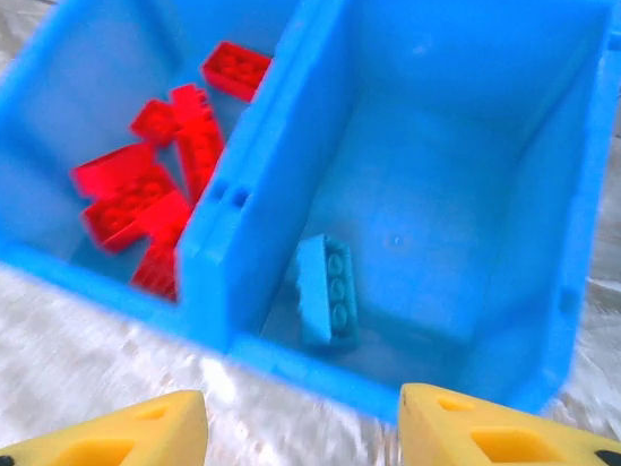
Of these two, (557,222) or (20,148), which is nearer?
(557,222)

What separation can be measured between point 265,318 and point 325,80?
15.0 centimetres

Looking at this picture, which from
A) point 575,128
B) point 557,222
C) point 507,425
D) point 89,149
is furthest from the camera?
point 89,149

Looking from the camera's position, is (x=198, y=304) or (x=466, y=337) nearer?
(x=198, y=304)

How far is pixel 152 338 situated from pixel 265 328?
78mm

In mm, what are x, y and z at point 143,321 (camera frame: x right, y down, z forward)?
(-94, 50, 242)

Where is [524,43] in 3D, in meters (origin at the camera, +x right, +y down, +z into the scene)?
(0.124, -0.110, 0.260)

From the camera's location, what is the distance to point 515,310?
21.5 centimetres

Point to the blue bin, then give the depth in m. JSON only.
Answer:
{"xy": [572, 308], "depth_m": 0.172}

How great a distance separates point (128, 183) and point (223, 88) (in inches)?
4.39

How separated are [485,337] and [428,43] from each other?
0.605 feet

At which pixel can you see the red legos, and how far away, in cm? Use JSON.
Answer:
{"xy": [160, 200], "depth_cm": 29.2}

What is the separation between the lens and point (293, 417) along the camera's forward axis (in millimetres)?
267

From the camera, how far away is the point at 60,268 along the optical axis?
0.25 metres

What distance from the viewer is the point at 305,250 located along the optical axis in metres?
0.27

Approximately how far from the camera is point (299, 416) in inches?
10.52

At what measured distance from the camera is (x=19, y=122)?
0.811ft

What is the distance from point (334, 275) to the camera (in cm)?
27.3

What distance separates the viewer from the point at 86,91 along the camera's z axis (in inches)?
11.31
